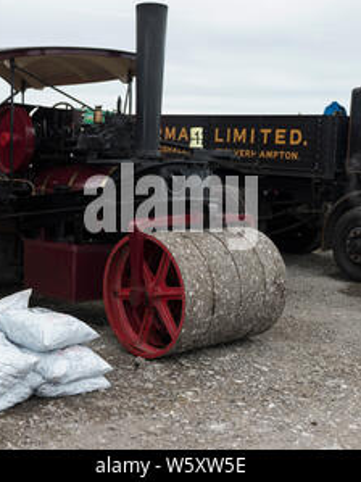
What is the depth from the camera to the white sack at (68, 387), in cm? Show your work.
Edges: (34, 393), (110, 383)
Actual size parallel to the image plane ≈ 40.2 cm
Size in the image = √((110 - 34)² + (393 - 383)²) = 77 px
Focal length ≈ 690 px
Distance = focal length × actual size / size in the image = 690 × 40.2 / 77 = 360.2 cm
